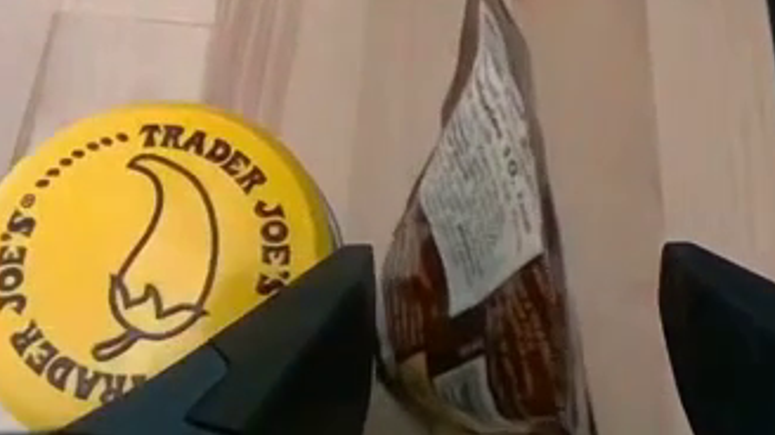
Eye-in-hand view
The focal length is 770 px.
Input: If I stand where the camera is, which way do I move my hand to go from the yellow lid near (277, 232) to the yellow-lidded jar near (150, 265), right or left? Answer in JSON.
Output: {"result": "left"}
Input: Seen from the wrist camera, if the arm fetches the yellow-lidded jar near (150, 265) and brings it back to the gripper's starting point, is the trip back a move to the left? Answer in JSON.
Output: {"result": "no"}
